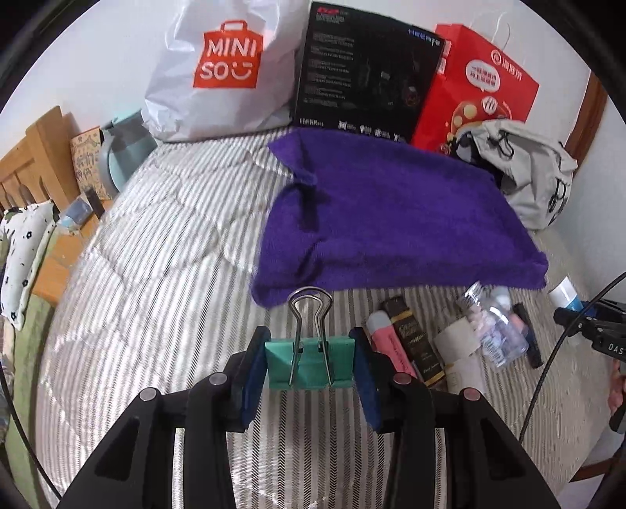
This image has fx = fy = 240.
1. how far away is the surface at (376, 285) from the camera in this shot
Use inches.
7.5 inches.
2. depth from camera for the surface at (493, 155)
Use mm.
272 millimetres.
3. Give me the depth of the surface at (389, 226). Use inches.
9.2 inches.
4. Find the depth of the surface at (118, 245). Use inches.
7.4 inches.
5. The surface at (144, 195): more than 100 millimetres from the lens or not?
Yes.
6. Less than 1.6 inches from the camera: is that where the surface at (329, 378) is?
No.
